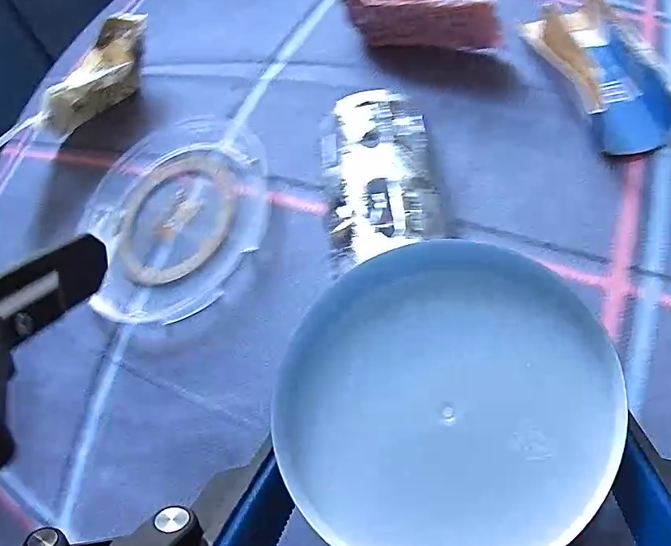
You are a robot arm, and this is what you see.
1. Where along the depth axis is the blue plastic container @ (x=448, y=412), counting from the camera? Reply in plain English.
About 8.8 cm from the camera.
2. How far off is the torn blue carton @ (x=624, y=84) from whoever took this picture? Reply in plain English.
16.3 cm from the camera.
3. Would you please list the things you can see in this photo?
I can see a pale blue round container or lid, a shiny silver item, a clear plastic disc, a torn blue and brown carton, a reddish block-like item, a crumpled yellowish-beige item, a checked cloth and parts of a gripper.
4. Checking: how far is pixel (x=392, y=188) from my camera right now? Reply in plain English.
Around 14.7 cm.
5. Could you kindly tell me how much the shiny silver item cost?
I'm sorry, but I can't tell its price from the photo.
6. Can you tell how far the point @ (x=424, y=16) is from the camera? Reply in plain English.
I'd estimate 17.9 cm.
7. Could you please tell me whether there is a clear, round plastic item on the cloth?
Yes, there is.
